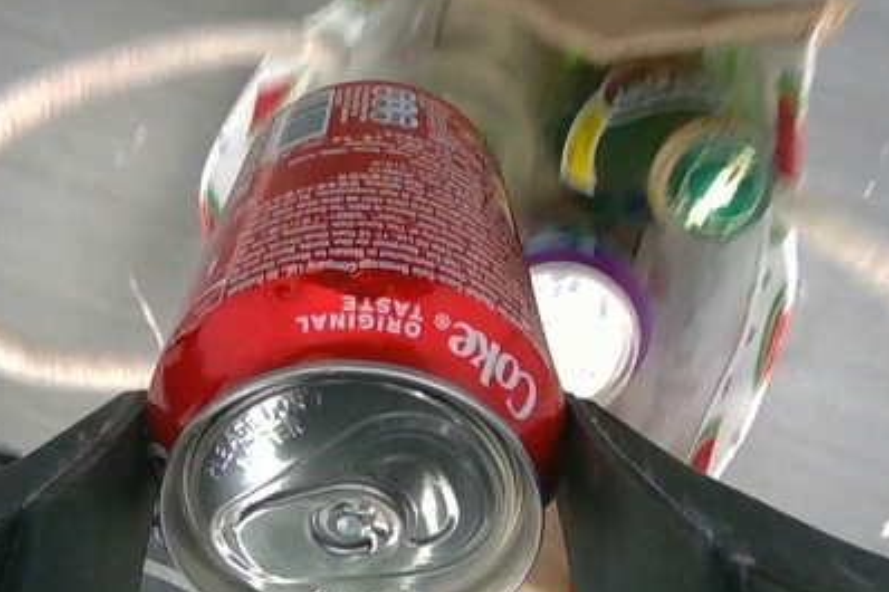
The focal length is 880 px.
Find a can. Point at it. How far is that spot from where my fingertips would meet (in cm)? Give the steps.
Where the fingertips would meet: pixel (354, 412), depth ≈ 14.9 cm
Can: pixel (358, 398), depth ≈ 11.3 cm
Ahead = object depth - fingertip depth = 11.3 - 14.9 = -3.6 cm
Right of the fingertips ≈ 0.1 cm
Down from the fingertips ≈ -0.6 cm
Straight-line distance = sqrt(ahead^2 + right^2 + down^2) = sqrt((-3.6)^2 + 0.1^2 + (-0.6)^2) = 3.7 cm
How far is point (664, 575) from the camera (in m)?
0.091
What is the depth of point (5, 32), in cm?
43.4
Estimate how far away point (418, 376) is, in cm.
11.1
